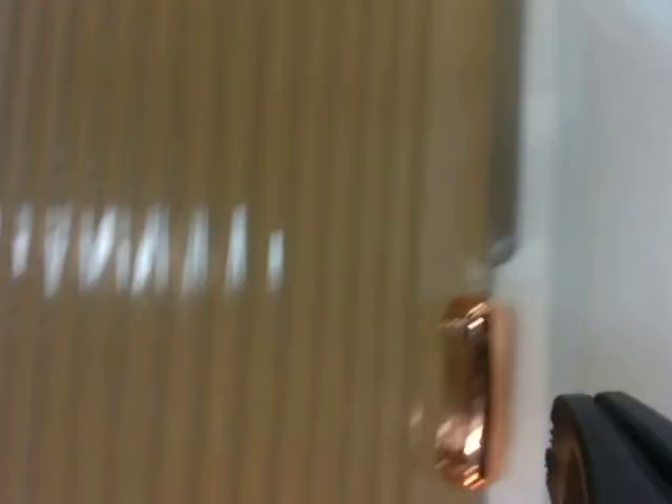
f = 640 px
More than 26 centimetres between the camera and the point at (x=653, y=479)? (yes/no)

no

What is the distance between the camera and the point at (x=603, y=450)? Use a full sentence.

From the lens, the point at (x=603, y=450) is about 11.5 centimetres away.

